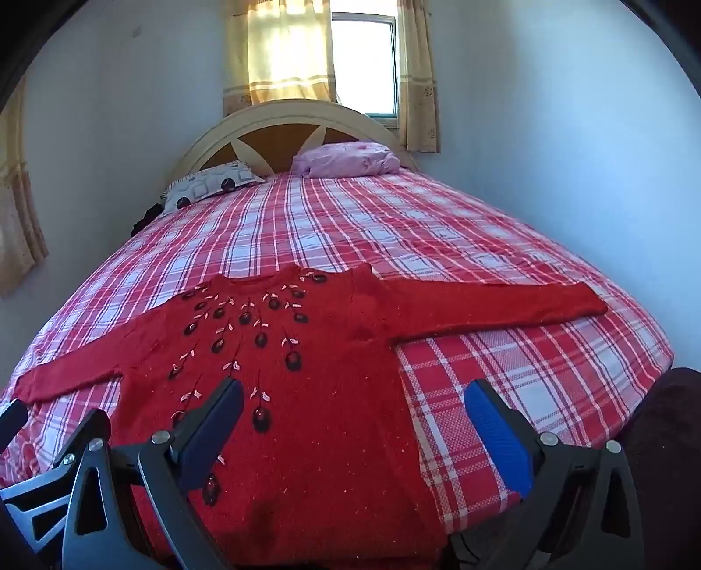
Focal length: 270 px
Checking: how far is the spot at pixel (x=469, y=332) from the spot at pixel (x=213, y=132)? [cm] Round it. Just the number.
198
Checking: how far is the spot at pixel (x=355, y=157) from the spot at pixel (x=363, y=380)? [cm] Round it. Just the number.
140
Checking: how far is the spot at pixel (x=472, y=461) from the spot at pixel (x=447, y=326)? [cm] Round it. Just the number.
17
Which one is more in the foreground, the spot at pixel (x=458, y=179) or the spot at pixel (x=213, y=132)?
spot at pixel (x=213, y=132)
Can you see whether the spot at pixel (x=363, y=380) or the spot at pixel (x=469, y=332) is farther from the camera?
spot at pixel (x=469, y=332)
